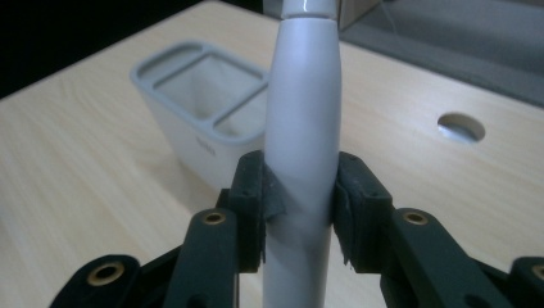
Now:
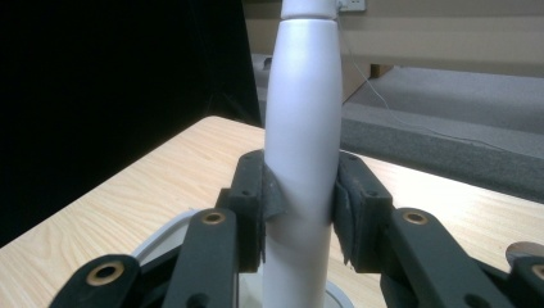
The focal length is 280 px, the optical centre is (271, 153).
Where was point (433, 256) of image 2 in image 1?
on the gripper
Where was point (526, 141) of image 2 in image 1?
[523, 80]
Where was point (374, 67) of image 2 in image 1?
out of view
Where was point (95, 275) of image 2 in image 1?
on the gripper
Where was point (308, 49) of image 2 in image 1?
moved
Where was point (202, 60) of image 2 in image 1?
out of view
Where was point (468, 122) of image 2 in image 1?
[473, 56]
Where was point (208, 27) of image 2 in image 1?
out of view
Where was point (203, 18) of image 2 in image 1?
out of view
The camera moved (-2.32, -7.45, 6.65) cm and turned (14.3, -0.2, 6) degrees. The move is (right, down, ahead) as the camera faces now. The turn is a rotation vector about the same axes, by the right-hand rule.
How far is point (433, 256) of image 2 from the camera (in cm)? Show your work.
In image 1: it moves with the camera, so can't triangulate
Estimated depth ~ 5.6 cm
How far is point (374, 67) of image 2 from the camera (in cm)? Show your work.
In image 1: out of view, so can't triangulate
Estimated depth ~ 188.8 cm
